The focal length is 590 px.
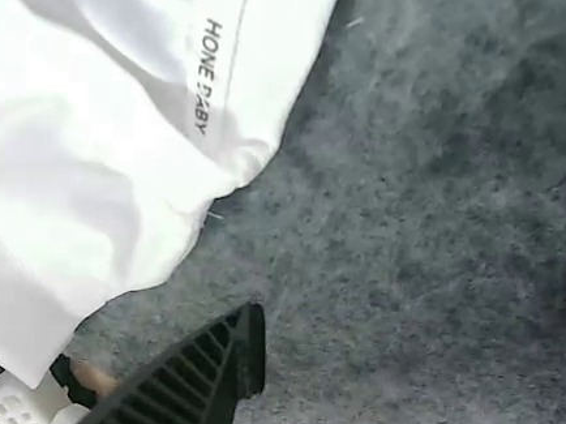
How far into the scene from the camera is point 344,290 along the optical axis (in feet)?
0.570

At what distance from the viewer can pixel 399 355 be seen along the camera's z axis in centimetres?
18.6

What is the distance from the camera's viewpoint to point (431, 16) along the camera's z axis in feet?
0.397

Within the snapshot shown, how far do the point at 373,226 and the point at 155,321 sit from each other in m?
0.089

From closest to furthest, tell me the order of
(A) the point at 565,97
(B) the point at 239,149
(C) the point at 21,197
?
(A) the point at 565,97
(B) the point at 239,149
(C) the point at 21,197

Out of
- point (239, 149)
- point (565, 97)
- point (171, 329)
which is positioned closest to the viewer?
point (565, 97)

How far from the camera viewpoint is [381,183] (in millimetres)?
149

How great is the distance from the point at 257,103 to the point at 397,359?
0.321ft

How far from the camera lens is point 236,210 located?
0.543 ft

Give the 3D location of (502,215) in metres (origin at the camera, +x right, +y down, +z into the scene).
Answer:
(0.055, 0.001, 0.146)

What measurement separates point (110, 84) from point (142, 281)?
6.4cm

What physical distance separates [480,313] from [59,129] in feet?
0.410

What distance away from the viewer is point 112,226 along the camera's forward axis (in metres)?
0.169

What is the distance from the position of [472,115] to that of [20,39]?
0.352ft

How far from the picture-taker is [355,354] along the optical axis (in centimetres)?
19.0

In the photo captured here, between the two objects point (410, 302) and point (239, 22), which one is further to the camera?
point (410, 302)

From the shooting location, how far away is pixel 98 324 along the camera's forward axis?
21.2 cm

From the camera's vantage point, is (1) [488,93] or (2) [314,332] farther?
(2) [314,332]

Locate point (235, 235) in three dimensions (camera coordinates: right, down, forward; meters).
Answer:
(-0.014, 0.007, 0.171)

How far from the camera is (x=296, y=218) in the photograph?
16.2 centimetres

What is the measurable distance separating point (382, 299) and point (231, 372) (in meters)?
0.072

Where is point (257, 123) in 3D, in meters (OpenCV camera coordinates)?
(-0.006, -0.021, 0.141)

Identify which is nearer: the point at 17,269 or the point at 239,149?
the point at 239,149
